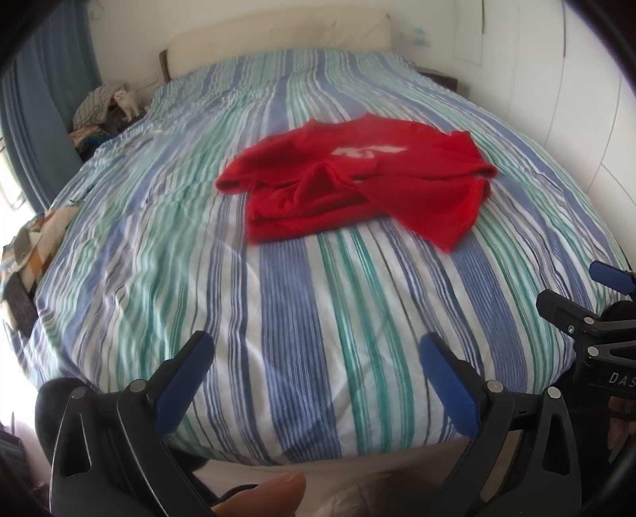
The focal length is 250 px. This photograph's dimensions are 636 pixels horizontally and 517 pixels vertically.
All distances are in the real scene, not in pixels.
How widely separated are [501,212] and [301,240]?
0.289 m

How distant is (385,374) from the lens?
0.560 ft

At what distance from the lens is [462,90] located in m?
1.311

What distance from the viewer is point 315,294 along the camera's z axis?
0.222 meters

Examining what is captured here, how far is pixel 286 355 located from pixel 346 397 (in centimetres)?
5.8

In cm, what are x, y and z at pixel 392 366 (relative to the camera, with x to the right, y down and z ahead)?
(6.0, 8.0, 17.3)

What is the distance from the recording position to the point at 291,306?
0.707ft

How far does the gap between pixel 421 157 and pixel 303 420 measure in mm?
400

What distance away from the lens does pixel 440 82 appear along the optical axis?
1.149 meters

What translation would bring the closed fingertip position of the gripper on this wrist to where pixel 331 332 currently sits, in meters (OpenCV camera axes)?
(0.013, 0.021, 0.066)

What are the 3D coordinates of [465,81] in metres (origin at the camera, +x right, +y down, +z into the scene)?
(1.162, -1.425, 1.226)

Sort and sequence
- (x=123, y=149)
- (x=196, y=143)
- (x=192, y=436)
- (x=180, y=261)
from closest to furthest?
(x=192, y=436)
(x=180, y=261)
(x=196, y=143)
(x=123, y=149)

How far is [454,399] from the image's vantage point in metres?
0.069

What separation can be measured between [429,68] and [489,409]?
2193 mm

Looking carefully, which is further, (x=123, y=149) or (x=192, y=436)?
(x=123, y=149)

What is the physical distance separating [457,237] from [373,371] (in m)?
0.166

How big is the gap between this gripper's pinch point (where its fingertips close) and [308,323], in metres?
0.075

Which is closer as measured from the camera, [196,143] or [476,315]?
[476,315]

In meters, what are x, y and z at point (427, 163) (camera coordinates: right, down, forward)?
(0.179, -0.162, 0.338)

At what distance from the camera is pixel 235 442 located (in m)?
0.162

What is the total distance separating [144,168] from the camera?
0.474m

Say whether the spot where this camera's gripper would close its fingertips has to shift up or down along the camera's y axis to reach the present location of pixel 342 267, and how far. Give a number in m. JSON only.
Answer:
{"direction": "up", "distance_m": 0.032}

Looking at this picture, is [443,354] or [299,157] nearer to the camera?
[443,354]

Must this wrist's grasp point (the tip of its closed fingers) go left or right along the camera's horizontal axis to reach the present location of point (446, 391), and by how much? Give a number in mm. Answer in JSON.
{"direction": "right", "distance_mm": 51}

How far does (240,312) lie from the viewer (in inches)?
8.48

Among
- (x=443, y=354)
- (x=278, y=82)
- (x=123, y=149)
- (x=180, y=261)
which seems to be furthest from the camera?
(x=278, y=82)

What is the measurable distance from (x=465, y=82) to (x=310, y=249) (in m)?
2.065
